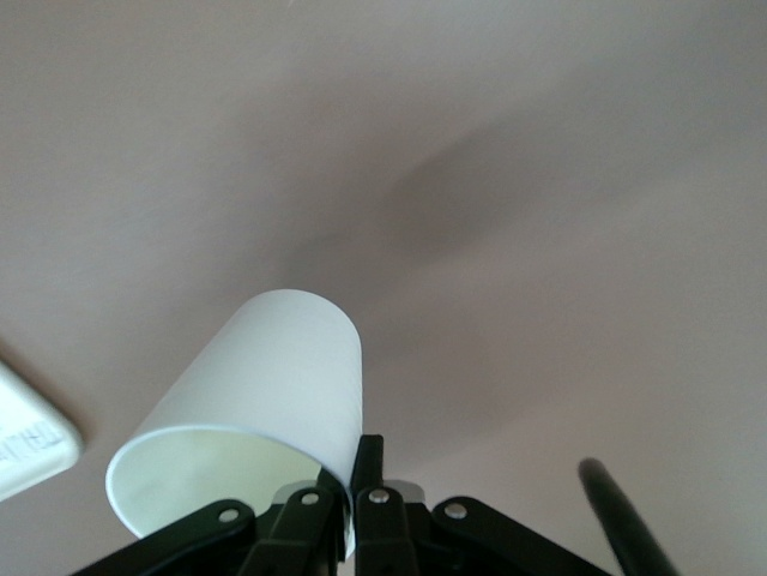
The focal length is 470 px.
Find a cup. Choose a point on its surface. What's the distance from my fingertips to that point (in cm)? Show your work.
Where the fingertips would meet: pixel (355, 458), depth ≈ 16.4 cm
Cup: pixel (258, 414), depth ≈ 11.4 cm
Forward = object depth - fingertip depth = 11.4 - 16.4 = -5.0 cm
Right of the fingertips ≈ -2.1 cm
Down from the fingertips ≈ -2.9 cm
Straight-line distance = √(forward² + right² + down²) = √((-5.0)² + (-2.1)² + (-2.9)²) = 6.1 cm
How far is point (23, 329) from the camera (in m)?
0.32
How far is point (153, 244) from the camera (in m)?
0.28
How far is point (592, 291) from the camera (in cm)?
27.8
